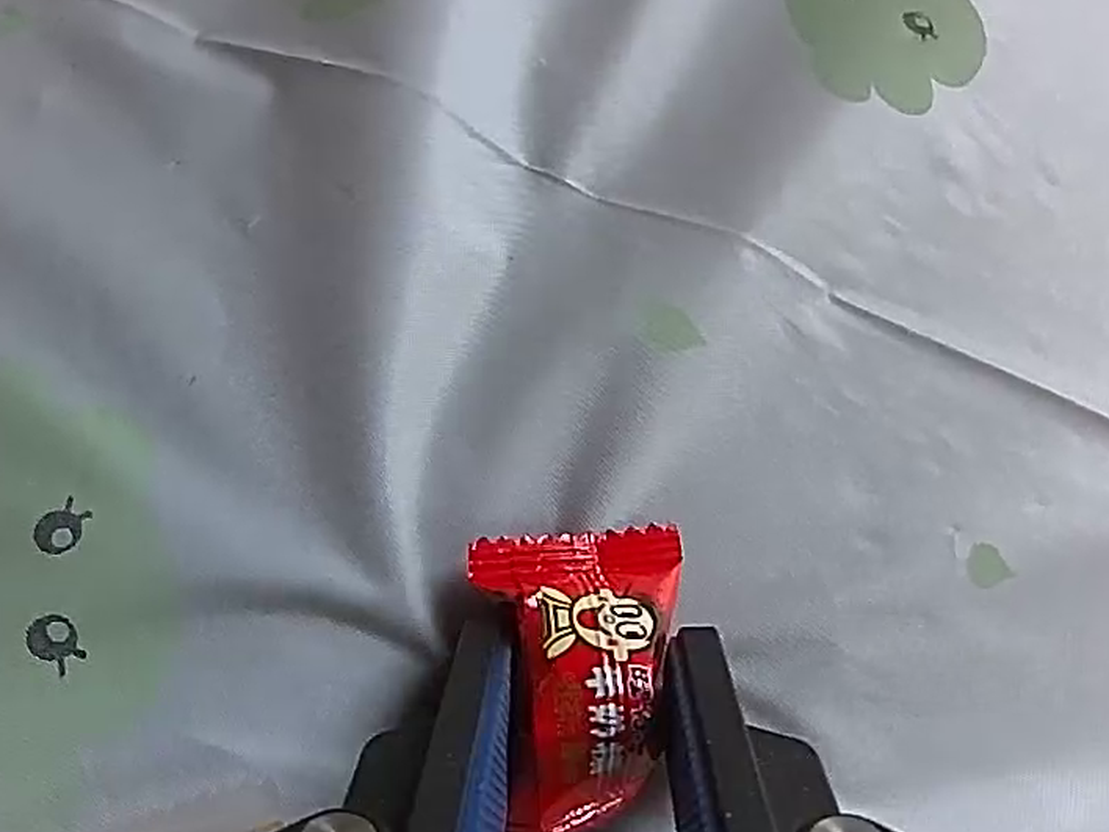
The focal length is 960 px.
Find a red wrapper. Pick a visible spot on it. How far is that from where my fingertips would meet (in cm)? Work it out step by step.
Where the fingertips would meet: at (595, 662), depth ≈ 12.9 cm
Red wrapper: at (592, 602), depth ≈ 11.1 cm
Ahead = object depth − fingertip depth = 11.1 − 12.9 = -1.8 cm
Right of the fingertips ≈ 0.0 cm
Down from the fingertips ≈ -1.3 cm
Distance = √(ahead² + right² + down²) = √((-1.8)² + 0.0² + (-1.3)²) = 2.2 cm
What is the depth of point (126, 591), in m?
0.112
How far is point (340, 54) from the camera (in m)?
0.149
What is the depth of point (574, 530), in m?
0.127
